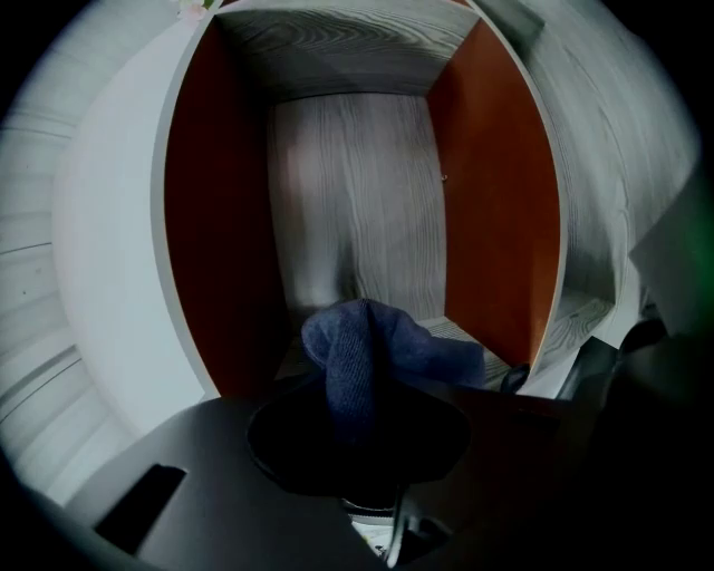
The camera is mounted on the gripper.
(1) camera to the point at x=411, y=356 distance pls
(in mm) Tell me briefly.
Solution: About 104 mm from the camera.
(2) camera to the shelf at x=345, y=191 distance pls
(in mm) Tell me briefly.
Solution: About 165 mm from the camera.
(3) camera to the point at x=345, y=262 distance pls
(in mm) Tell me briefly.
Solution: About 183 mm from the camera.
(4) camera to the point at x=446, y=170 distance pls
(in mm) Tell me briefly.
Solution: About 156 mm from the camera.
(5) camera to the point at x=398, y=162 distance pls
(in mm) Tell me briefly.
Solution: About 157 mm from the camera.
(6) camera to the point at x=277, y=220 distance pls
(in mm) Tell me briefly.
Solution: About 171 mm from the camera.
